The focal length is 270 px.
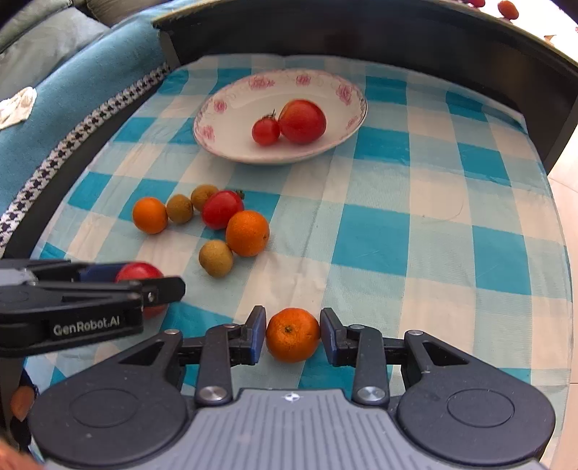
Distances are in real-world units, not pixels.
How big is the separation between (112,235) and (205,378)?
24.3 cm

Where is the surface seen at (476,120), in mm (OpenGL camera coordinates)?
(235, 166, -251)

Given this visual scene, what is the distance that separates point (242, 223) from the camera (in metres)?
0.190

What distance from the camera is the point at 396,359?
9.0cm

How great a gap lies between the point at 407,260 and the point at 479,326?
75 millimetres

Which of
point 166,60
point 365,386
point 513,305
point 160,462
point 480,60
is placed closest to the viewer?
point 160,462

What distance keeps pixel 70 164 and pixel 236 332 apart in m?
0.363

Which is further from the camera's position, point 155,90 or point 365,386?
point 155,90

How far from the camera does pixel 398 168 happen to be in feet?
0.759

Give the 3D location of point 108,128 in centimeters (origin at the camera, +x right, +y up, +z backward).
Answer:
(-28.0, 18.9, -31.1)

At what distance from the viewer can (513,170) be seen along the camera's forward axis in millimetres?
207

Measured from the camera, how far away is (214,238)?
221 mm

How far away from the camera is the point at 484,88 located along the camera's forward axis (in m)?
0.238

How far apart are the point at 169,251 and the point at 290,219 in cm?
11.0

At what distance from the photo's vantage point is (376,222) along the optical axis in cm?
20.7

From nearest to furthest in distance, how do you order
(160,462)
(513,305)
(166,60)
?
(160,462), (513,305), (166,60)

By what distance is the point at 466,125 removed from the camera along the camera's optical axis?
0.820 feet

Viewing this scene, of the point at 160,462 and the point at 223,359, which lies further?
the point at 223,359

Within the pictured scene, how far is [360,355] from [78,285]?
0.448ft

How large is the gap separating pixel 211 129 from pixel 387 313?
0.830ft

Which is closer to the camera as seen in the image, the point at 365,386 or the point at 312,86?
the point at 365,386

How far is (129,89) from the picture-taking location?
1.061ft

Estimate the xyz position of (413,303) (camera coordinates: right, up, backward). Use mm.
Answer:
(85, -36, -171)
